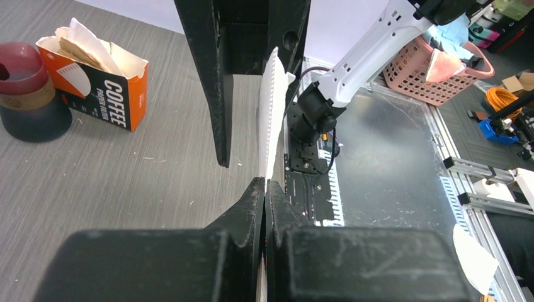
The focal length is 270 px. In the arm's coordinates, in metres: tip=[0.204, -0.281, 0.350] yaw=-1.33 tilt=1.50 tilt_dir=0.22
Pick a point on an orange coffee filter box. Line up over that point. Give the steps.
Orange coffee filter box: pixel (99, 75)
Spot straight below the gripper: (198, 288)
Error right in the picture ≈ -0.200 m
Error up in the picture ≈ 0.259 m
Picture right, in the arm's axes = (cos(yaw), sin(yaw)) = (cos(-1.33), sin(-1.33)) = (0.238, -0.971)
Picture up, in the arm's axes = (-sin(yaw), cos(yaw)) = (0.971, 0.238)
Move = error right × picture right + error up × picture up = -0.200 × (0.238, -0.971) + 0.259 × (0.971, 0.238) = (0.204, 0.256) m
New position = tip + move = (0.204, -0.281) + (0.204, 0.256) = (0.408, -0.025) m
Length of the move = √(0.204² + 0.256²) = 0.327 m
Lined up to begin with (within 0.02 m)? 0.327 ≥ 0.02, so no
